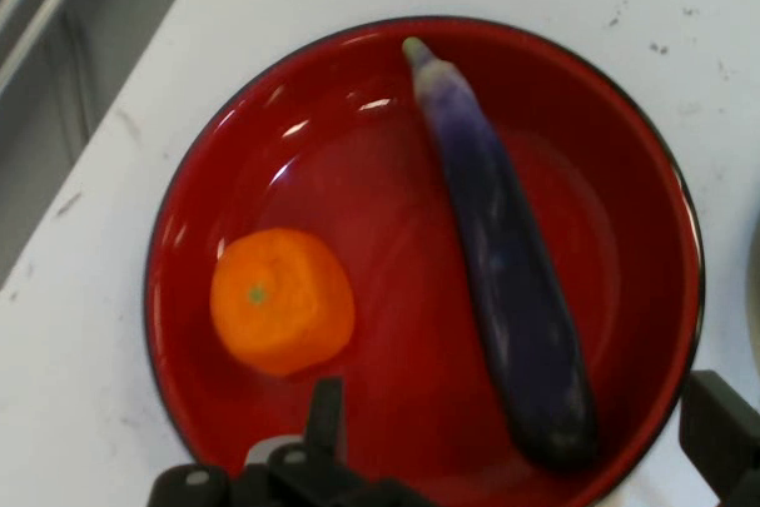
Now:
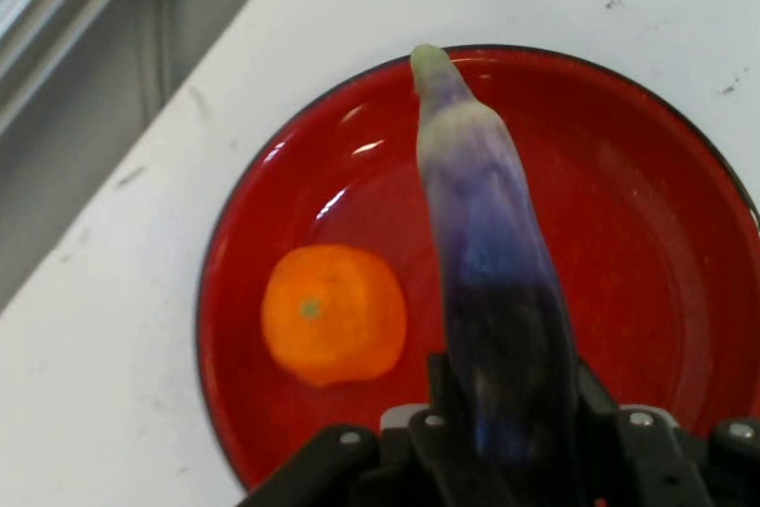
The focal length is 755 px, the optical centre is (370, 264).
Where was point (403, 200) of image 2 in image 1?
[337, 176]
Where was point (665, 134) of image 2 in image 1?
[563, 65]
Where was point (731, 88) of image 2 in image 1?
[615, 20]
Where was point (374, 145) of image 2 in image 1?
[301, 127]
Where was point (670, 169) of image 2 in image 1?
[574, 97]
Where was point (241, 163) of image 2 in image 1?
[175, 171]
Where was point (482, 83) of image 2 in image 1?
[390, 51]
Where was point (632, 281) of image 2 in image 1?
[562, 208]
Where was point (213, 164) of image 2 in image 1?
[148, 177]
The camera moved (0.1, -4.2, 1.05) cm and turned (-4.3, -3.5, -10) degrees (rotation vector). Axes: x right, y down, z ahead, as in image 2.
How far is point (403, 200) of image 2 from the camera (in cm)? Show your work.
Same point in image 1: (337, 176)
Lens distortion: small
With the camera's turn undone = (337, 176) rotated by (4.3, 3.5, 10) degrees = (404, 118)
Parallax in y = 118 - 200 = -82 px
Pixels from centre = 118 - 264 = -146 px
Depth = (focal length * move down - pixels from centre * move ahead) / parallax = (755 * (-4.2) - (-146) * 1.05) / (-82) = (-3171 - (-153.3)) / (-82) = -3017.7 / (-82) = 36.8 cm
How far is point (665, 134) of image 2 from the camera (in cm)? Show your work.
Same point in image 1: (563, 65)
Lens distortion: small
With the camera's turn undone = (563, 65) rotated by (4.3, 3.5, 10) degrees = (656, 41)
Parallax in y = 41 - 134 = -93 px
Pixels from centre = 41 - 264 = -223 px
Depth = (focal length * move down - pixels from centre * move ahead) / parallax = (755 * (-4.2) - (-223) * 1.05) / (-93) = (-3171 - (-234.15)) / (-93) = -2936.85 / (-93) = 31.6 cm
